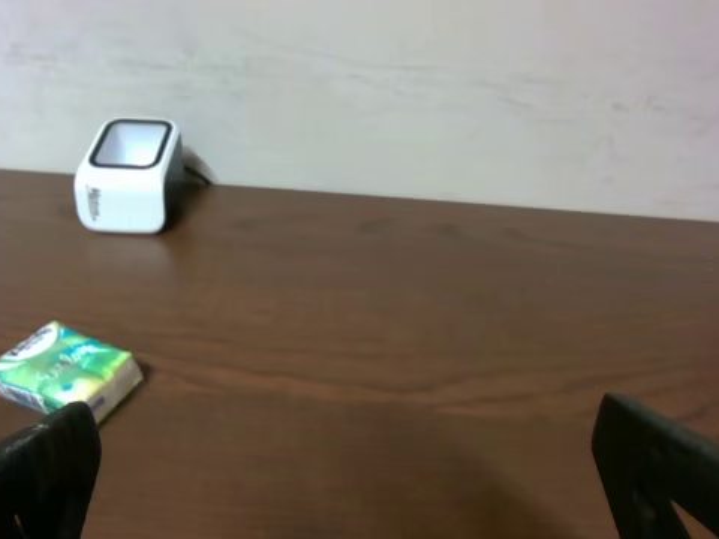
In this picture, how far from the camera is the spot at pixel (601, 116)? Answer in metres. roughly 0.541 m
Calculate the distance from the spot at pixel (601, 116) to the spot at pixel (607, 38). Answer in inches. roughly 3.1 in
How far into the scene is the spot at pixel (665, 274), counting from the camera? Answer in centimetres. roughly 48.5 cm
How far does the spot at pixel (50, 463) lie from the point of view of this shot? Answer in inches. roughly 3.0 in
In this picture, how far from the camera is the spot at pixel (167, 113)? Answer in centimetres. roughly 54.9 cm
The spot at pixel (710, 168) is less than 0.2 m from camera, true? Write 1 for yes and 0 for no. 0
